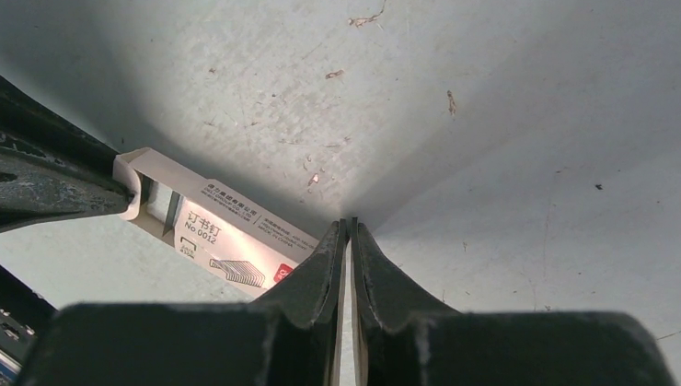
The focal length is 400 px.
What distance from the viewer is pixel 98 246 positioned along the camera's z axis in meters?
0.20

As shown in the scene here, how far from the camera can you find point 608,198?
0.401ft

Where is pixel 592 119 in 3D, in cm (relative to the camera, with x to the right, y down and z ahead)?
(7.3, -2.1, 11.2)

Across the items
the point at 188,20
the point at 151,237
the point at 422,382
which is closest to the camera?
the point at 422,382

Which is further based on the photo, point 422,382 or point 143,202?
point 143,202

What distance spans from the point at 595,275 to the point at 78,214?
0.19 meters

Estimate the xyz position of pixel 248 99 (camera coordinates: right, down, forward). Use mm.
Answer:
(-31, -32, 136)

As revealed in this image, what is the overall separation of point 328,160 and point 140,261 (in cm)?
11.4

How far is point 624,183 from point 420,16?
0.265ft

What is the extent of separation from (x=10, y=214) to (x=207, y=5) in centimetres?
9.7

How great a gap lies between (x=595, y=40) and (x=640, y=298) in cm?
9.4

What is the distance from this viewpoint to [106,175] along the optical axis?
14.3 cm

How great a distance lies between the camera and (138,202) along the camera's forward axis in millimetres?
150

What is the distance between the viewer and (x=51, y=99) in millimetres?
156

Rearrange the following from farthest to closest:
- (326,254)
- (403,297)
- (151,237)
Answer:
(151,237)
(326,254)
(403,297)

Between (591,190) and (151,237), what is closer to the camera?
(591,190)

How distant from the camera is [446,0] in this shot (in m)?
0.11

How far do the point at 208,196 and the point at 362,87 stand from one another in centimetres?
6.9

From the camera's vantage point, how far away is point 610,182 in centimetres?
12.0

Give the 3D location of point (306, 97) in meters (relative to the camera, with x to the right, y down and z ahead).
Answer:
(-0.011, -0.032, 0.130)

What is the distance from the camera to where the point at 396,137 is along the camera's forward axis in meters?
0.13

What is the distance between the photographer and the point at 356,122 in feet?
0.43

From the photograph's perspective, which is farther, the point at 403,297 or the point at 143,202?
the point at 143,202
